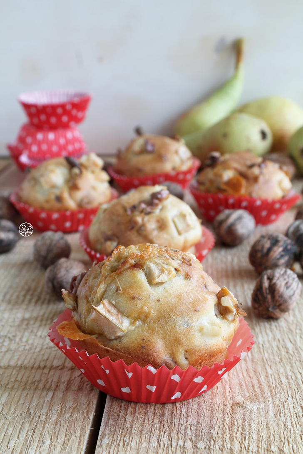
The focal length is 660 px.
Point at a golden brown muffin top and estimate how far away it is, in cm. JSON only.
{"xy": [145, 221], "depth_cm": 35.6}
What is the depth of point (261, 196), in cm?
42.7
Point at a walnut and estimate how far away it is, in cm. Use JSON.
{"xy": [272, 252], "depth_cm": 36.8}
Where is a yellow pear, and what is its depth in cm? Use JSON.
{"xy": [214, 102], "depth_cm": 60.1}
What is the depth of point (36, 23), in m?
0.600
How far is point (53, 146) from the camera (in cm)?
52.6
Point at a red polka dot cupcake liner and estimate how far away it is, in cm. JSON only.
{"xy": [150, 376], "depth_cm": 26.9}
